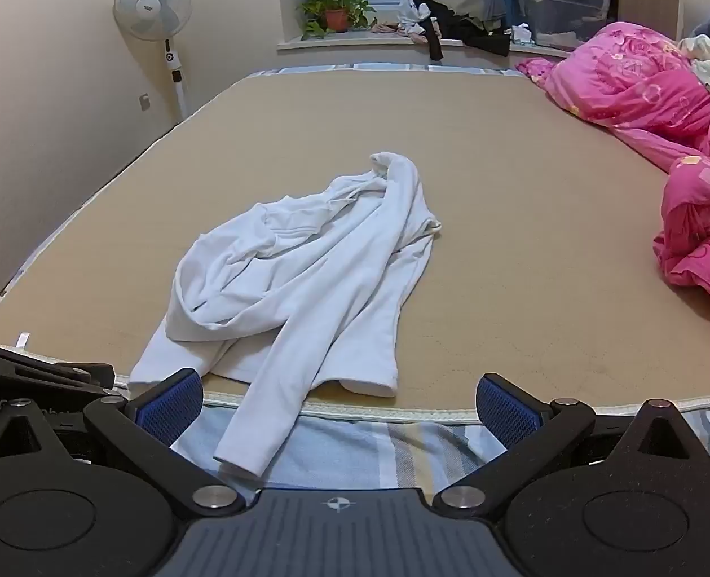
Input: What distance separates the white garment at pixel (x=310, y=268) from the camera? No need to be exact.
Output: 50 cm
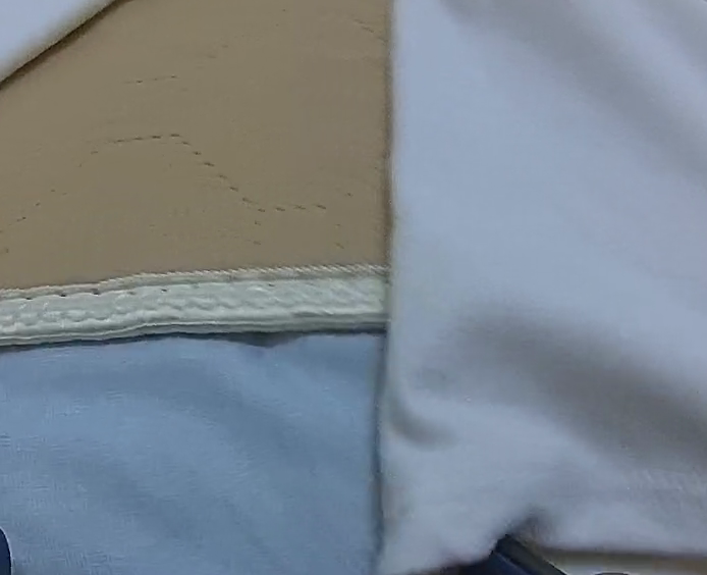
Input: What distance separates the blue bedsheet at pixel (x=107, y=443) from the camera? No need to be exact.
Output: 16 cm
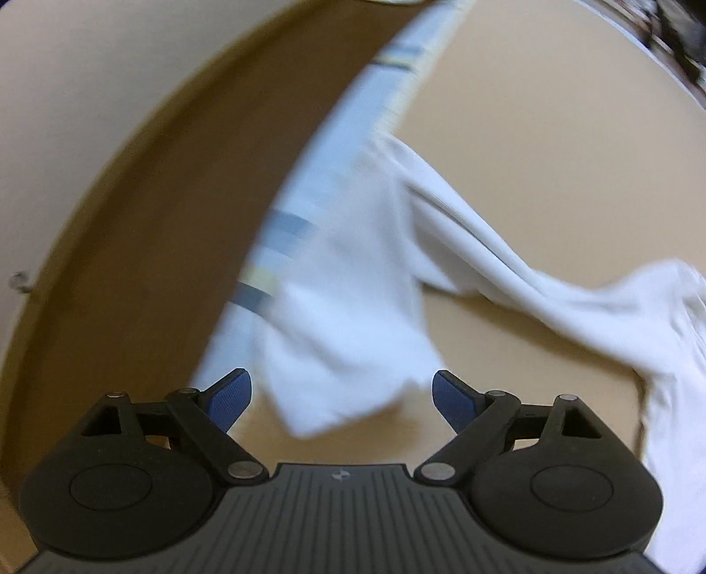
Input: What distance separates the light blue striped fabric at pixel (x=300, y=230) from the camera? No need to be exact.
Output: 26 cm
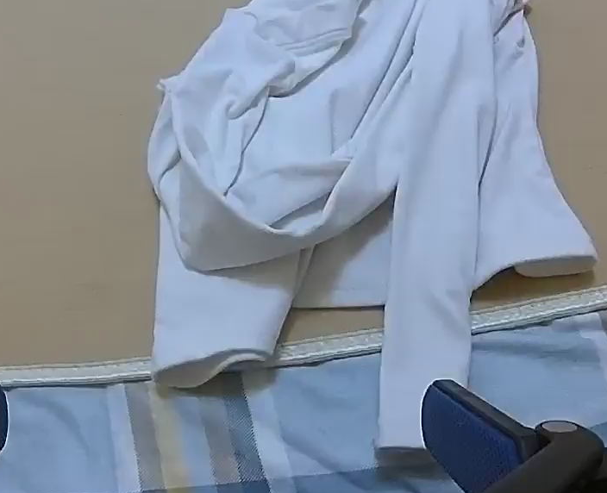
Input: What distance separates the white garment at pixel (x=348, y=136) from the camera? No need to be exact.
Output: 46 cm
